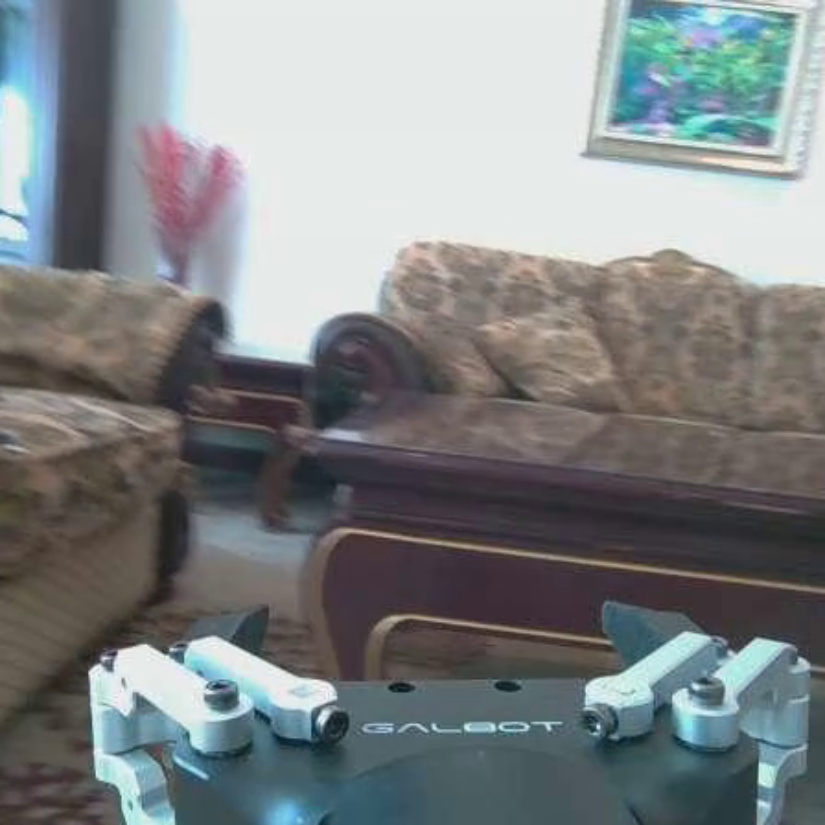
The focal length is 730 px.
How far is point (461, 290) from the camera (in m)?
2.500
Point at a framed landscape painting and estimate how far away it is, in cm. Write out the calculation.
Position in the image: (711, 83)
Edge pixels: (601, 66), (818, 89)
Span in the image = sqrt((818 - 601)^2 + (89 - 66)^2) = 218 px
Real span ≈ 78.5 cm
Depth = focal length * real span / span in the image = 730 * 78.5 / 218 = 262.9 cm
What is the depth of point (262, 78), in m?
2.744
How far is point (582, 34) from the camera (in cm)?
265.1
